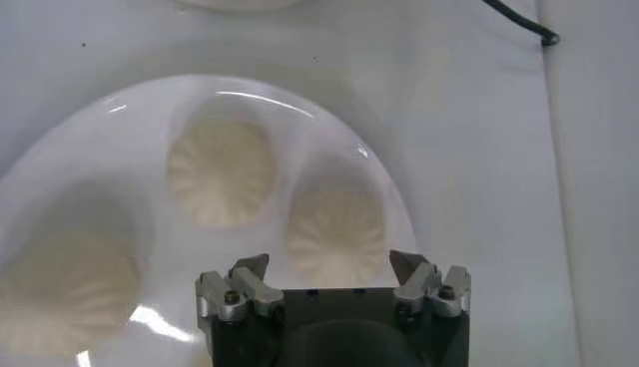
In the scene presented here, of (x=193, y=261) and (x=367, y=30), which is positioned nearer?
(x=193, y=261)

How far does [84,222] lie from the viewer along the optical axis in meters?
0.242

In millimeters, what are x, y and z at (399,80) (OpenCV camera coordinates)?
(75, -106, 318)

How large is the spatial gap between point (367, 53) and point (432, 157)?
117 millimetres

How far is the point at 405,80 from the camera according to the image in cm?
31.9

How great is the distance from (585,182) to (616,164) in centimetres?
4.7

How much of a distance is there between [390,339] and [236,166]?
0.189 meters

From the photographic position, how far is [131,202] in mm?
253

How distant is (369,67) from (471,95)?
0.359 ft

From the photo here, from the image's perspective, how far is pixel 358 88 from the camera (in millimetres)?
308

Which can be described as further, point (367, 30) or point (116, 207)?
point (367, 30)

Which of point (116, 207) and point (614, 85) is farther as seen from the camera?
point (614, 85)

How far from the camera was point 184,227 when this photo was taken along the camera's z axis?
261 mm

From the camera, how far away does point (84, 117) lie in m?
0.235

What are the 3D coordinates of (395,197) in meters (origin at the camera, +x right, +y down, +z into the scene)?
(0.063, 0.007, 0.281)

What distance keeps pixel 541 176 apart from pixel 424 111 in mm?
142

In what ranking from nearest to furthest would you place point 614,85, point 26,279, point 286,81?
point 26,279 → point 286,81 → point 614,85

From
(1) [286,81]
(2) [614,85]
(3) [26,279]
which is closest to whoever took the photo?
(3) [26,279]

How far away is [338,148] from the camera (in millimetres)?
279

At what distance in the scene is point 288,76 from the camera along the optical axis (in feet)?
0.972

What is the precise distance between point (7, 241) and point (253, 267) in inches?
6.89

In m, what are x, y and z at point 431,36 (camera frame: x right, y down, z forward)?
(0.111, -0.155, 0.330)

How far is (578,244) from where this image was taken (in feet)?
1.100
